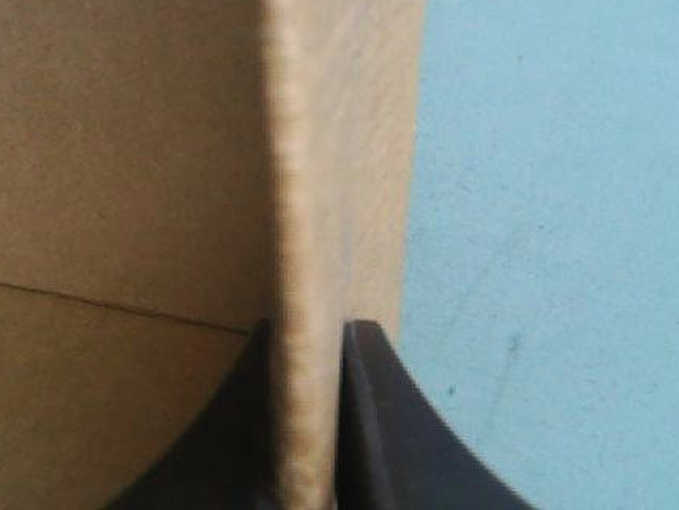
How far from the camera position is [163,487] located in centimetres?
7.7

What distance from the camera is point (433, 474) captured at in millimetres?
81

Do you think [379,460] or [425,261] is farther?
[425,261]

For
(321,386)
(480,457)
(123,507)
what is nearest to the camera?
(123,507)

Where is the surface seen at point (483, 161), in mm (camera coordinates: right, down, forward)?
(73, -47, 394)

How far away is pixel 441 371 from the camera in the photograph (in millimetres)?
379

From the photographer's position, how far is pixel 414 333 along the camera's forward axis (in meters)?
0.379

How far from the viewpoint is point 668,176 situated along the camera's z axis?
0.405 metres

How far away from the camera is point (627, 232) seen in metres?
0.399

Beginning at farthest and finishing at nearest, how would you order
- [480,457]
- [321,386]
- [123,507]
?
1. [480,457]
2. [321,386]
3. [123,507]

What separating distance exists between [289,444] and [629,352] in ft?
1.103

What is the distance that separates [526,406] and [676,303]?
0.301 feet

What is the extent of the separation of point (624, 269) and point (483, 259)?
0.070m

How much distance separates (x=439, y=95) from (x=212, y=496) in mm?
342

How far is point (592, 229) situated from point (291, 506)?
33.6 centimetres

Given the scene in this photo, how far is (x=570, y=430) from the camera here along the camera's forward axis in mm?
384

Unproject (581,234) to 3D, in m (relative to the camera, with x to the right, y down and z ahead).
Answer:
(0.120, -0.011, 0.396)

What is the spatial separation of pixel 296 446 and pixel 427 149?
0.314 metres

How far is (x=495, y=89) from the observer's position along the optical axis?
40.0cm

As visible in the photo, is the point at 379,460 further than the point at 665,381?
No

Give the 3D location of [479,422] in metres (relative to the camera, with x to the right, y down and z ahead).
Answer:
(0.065, 0.077, 0.379)

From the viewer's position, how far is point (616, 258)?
1.302 feet

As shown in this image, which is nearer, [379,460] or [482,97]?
[379,460]
